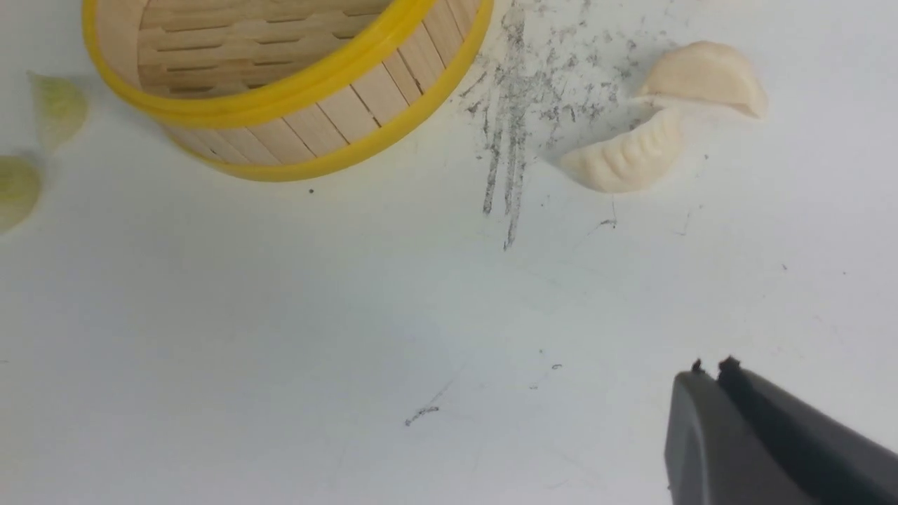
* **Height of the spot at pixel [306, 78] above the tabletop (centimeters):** 6.7
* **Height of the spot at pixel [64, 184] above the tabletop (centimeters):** 0.0
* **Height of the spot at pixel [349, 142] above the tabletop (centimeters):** 1.8
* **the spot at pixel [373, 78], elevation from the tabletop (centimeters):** 4.7
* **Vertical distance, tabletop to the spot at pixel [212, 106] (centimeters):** 6.7
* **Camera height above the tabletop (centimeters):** 27.0
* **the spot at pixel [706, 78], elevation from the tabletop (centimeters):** 1.7
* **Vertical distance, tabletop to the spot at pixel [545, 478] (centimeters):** 0.0
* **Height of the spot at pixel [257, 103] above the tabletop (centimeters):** 6.5
